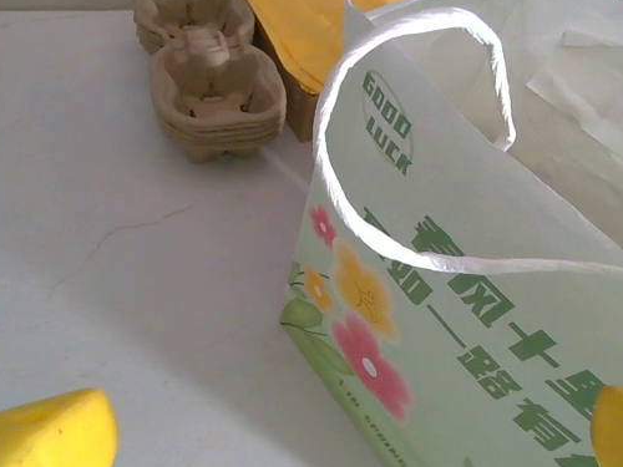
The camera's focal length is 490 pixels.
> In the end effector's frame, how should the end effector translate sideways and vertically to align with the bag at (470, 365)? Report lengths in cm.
4.6 centimetres to the right, 5.5 centimetres down
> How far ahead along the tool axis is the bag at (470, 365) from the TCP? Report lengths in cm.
7.7 centimetres
